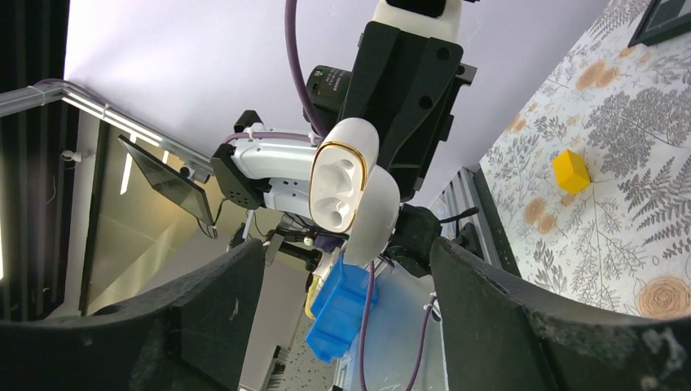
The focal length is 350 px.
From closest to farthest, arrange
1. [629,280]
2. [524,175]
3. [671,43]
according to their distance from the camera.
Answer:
[629,280] → [671,43] → [524,175]

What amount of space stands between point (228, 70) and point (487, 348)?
2.662ft

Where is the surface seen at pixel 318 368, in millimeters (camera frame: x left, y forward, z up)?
(187, 2146, -1034)

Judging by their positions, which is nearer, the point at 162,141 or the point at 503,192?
the point at 503,192

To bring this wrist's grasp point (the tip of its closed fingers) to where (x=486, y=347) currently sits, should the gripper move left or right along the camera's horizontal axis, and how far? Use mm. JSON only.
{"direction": "right", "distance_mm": 36}

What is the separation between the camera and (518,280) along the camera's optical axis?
95 millimetres

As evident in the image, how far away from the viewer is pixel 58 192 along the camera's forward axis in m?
2.779

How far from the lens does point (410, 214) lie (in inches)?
20.27

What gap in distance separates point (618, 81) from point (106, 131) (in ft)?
10.671

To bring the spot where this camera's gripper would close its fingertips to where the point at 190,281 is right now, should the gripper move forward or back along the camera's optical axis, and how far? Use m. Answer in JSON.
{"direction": "back", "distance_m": 0.055}

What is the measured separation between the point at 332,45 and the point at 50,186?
3004 mm

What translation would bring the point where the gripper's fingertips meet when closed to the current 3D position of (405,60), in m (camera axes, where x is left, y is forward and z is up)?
(-0.036, 0.072, 0.106)

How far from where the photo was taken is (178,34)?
747 mm

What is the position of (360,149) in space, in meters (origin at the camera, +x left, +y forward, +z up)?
(-0.005, 0.136, 0.019)

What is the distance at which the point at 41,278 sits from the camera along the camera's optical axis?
310.4 centimetres

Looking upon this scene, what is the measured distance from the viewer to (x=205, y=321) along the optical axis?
3.51 inches

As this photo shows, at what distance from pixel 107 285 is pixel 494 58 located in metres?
4.408

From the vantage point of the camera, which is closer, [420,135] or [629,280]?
[420,135]

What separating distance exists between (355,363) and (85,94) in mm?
909

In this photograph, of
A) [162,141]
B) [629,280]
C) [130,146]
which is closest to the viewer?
[629,280]

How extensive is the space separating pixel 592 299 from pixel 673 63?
0.903 ft

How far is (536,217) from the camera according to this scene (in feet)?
1.541

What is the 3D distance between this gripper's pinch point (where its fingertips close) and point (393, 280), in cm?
73.7

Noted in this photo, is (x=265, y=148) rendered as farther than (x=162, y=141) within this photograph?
No

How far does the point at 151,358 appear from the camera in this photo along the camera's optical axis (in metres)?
0.066

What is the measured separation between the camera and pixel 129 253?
3.497 metres

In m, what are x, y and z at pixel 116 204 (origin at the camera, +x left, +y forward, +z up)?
(2.119, 3.193, -0.049)
